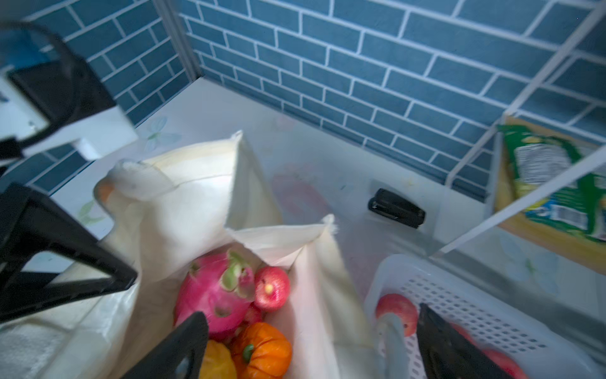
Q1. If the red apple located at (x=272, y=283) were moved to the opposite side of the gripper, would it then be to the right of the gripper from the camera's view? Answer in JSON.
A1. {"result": "yes"}

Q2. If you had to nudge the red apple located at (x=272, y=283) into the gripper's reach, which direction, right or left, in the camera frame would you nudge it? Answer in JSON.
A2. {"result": "right"}

